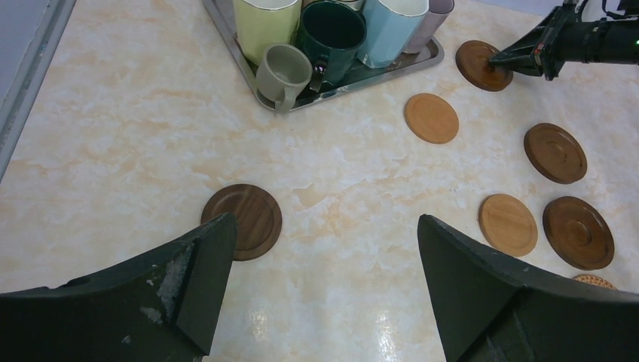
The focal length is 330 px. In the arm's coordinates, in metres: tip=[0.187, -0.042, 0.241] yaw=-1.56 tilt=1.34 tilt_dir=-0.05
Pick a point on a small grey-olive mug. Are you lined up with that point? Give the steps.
Small grey-olive mug: at (289, 62)
Where the gripper would land if lowered vertically: (276, 291)
Offset right in the image ≈ -0.006 m (measured in the arm's xy plane; from this camera angle, the point appears right of the landing spot)
Offset up in the image ≈ 0.282 m
Image right, in the arm's axes = (cos(yaw), sin(yaw)) = (cos(-1.56), sin(-1.56)) = (0.011, -1.000)
Image up, in the arm's axes = (-sin(yaw), cos(yaw)) = (1.000, 0.011)
Move = offset right × image right + offset up × image up = -0.006 × (0.011, -1.000) + 0.282 × (1.000, 0.011) = (0.282, 0.009) m
Target = tip + move = (0.187, -0.042) + (0.282, 0.009) = (0.469, -0.033) m
Length of the move = √(0.282² + 0.009²) = 0.282 m
Lined up (within 0.02 m)? 0.282 ≥ 0.02, so no
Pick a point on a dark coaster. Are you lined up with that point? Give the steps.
Dark coaster: at (243, 200)
Where the gripper would land if lowered vertically: (276, 291)
Offset right in the image ≈ -0.046 m
Offset up in the image ≈ 0.100 m
Image right, in the arm's axes = (cos(yaw), sin(yaw)) = (cos(-1.56), sin(-1.56)) = (0.011, -1.000)
Image up, in the arm's axes = (-sin(yaw), cos(yaw)) = (1.000, 0.011)
Move = offset right × image right + offset up × image up = -0.046 × (0.011, -1.000) + 0.100 × (1.000, 0.011) = (0.099, 0.047) m
Target = tip + move = (0.187, -0.042) + (0.099, 0.047) = (0.286, 0.005) m
Length of the move = √(0.099² + 0.047²) = 0.110 m
Lined up (within 0.02 m)? 0.110 ≥ 0.02, so no
